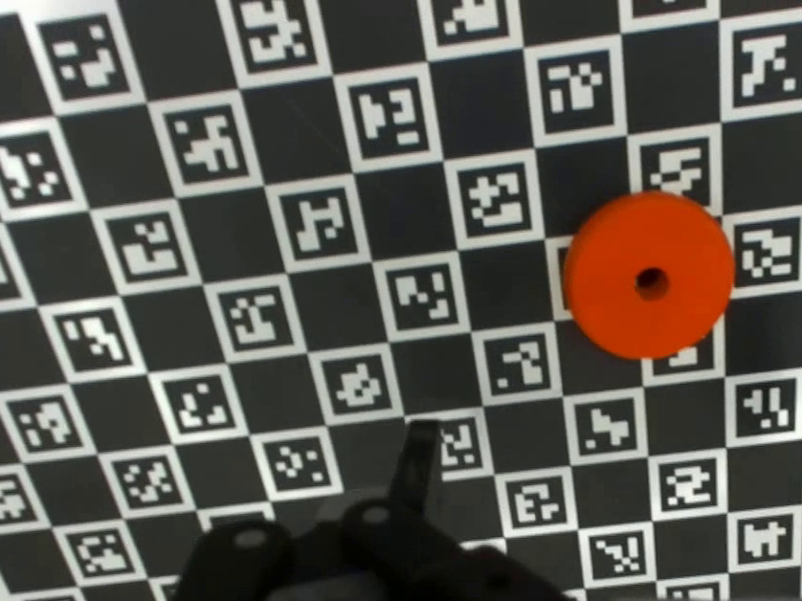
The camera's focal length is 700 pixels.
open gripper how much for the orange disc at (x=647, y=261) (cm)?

Probably around 3.6 centimetres.

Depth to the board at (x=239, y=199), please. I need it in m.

It's about 0.156 metres away.

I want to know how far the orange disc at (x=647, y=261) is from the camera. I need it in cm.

The orange disc at (x=647, y=261) sits about 15.1 centimetres away.

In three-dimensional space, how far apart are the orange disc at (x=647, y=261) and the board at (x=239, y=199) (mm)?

Roughly 91 millimetres in a straight line.

